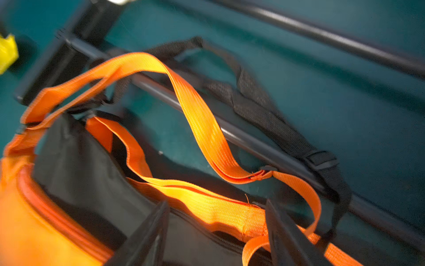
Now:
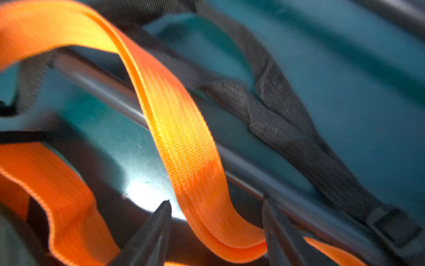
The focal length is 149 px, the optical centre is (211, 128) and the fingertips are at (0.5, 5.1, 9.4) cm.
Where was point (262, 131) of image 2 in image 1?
[241, 110]
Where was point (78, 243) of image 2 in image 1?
[137, 168]
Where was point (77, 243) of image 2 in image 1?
[137, 168]
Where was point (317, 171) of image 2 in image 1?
[278, 134]
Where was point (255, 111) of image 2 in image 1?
[237, 99]
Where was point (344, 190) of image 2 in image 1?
[297, 145]
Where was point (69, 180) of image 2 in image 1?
[133, 140]
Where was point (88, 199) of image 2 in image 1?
[141, 153]
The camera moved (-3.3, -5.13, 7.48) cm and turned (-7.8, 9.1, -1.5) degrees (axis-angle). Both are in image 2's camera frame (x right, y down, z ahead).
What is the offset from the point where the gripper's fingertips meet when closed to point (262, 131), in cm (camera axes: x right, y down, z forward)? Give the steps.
Match in image 1: (241, 110)
Lens distortion: small
Without the rotation = (241, 110) rotated by (7.8, -9.1, 1.5) degrees = (218, 90)
Shift in x = 218 - 262 = -44 px
Pixels from centre = 218 - 211 = 7 px
Depth = (focal length * move right - pixels from centre * move ahead) / shift = (149 * (-3.3) - 7 * 7.48) / (-44) = (-491.7 - 52.36) / (-44) = -544.06 / (-44) = 12.4 cm
Right of the camera = (x - centre x) * depth / focal length = (262 - 211) * 12.4 / 149 = 4.2 cm
Down from the camera = (y - centre y) * depth / focal length = (131 - 128) * 12.4 / 149 = 0.2 cm
Offset = (right, down, depth) - fingertips = (4.2, 0.2, 12.4) - (0.5, 5.1, 9.4) = (3.7, -4.9, 3.0) cm
Would the fingertips close on that exact spot? no
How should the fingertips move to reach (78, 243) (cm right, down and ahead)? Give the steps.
Match in image 1: (137, 168)
Lens distortion: small
Without the rotation = (137, 168) rotated by (7.8, -9.1, 1.5) degrees = (106, 147)
Shift in y = 147 - 243 = -96 px
Pixels from centre = 147 - 128 = 19 px
Depth = (focal length * move down - pixels from centre * move ahead) / shift = (149 * (-5.13) - 19 * 7.48) / (-96) = (-764.37 - 142.12) / (-96) = -906.49 / (-96) = 9.4 cm
Right of the camera ~ -8.5 cm
Down from the camera ~ 6.8 cm
Offset = (right, down, depth) - fingertips = (-8.5, 6.8, 9.4) - (0.5, 5.1, 9.4) = (-9.0, 1.7, 0.0) cm
Would the fingertips close on that exact spot? no
